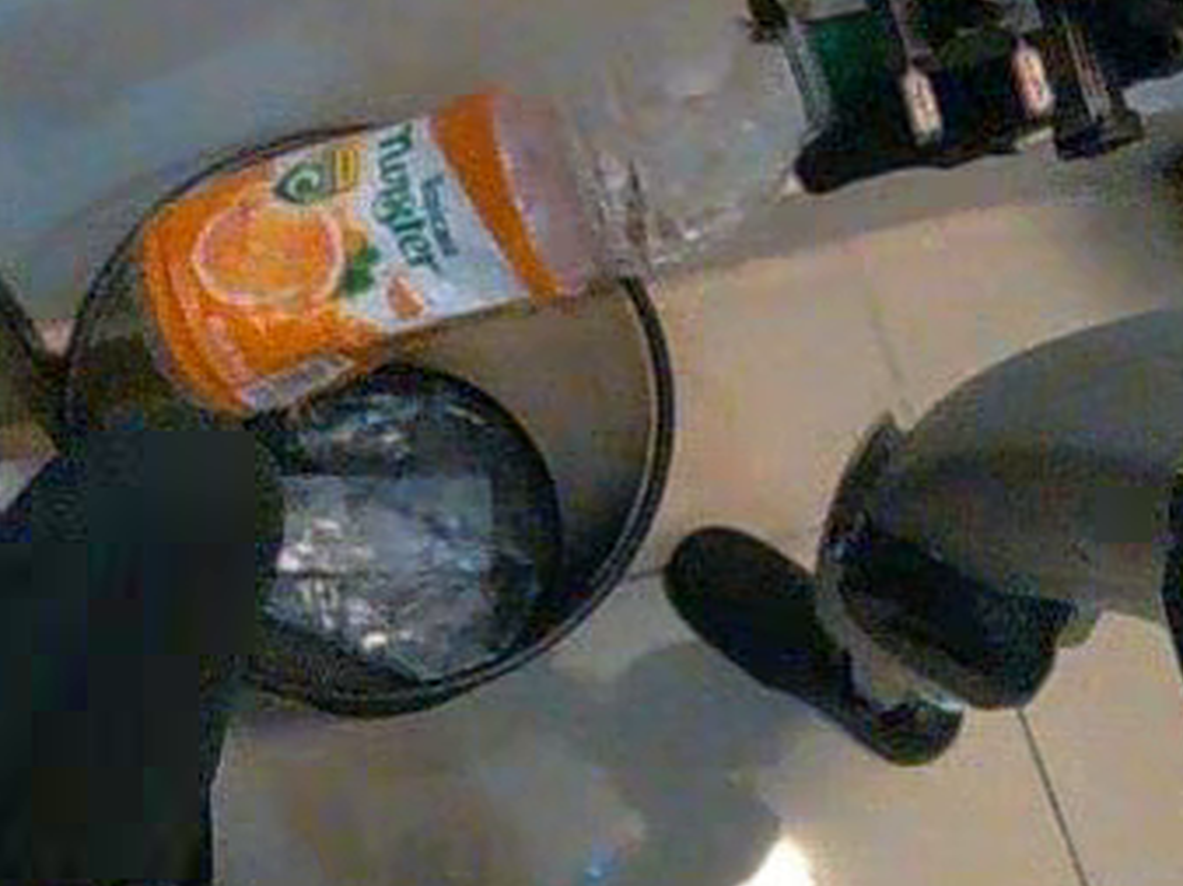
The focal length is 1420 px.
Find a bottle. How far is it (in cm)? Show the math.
Location: (306, 260)
Endpoints: (434, 118), (502, 305)
Size in pixels = sqrt((502 - 434)^2 + (305 - 118)^2) = 199 px
Physical size ≈ 4.9 cm
Depth = focal length * physical size / size in pixels = 1420 * 4.9 / 199 = 35.0 cm
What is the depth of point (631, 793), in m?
0.821
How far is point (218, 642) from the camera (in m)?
0.091
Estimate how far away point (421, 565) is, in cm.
75.2
